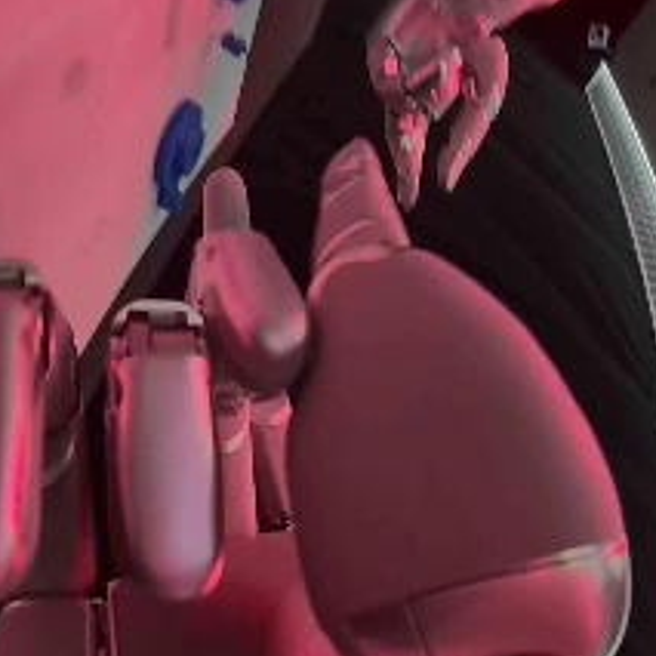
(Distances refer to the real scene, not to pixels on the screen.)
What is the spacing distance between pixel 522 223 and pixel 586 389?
533 mm

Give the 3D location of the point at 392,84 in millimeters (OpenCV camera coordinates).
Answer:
(50, -146, 289)

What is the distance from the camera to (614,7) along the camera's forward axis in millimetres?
2144

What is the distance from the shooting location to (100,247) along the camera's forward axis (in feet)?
0.842

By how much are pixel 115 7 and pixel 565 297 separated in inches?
61.61

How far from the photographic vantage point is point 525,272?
4.330ft

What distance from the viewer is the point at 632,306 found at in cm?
162.3

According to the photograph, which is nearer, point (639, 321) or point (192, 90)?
point (192, 90)

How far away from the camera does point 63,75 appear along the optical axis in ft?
0.467

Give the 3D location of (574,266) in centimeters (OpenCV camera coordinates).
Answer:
(99.0, -18.3, 148.8)

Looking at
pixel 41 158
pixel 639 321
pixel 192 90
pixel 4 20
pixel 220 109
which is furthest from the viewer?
pixel 639 321

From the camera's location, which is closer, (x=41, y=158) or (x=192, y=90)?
(x=41, y=158)

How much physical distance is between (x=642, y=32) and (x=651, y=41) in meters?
0.154

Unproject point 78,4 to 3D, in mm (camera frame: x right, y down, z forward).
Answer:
(-102, -103, 129)

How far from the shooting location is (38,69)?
0.125m

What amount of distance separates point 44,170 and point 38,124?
23 mm

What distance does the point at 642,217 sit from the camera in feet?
6.023

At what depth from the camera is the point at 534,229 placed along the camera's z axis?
144.2cm

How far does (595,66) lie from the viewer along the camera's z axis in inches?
95.32

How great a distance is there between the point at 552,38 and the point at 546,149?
1262 millimetres

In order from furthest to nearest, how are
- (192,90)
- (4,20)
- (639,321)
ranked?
(639,321) → (192,90) → (4,20)

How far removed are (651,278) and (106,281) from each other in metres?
2.268

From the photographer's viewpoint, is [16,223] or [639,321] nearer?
[16,223]
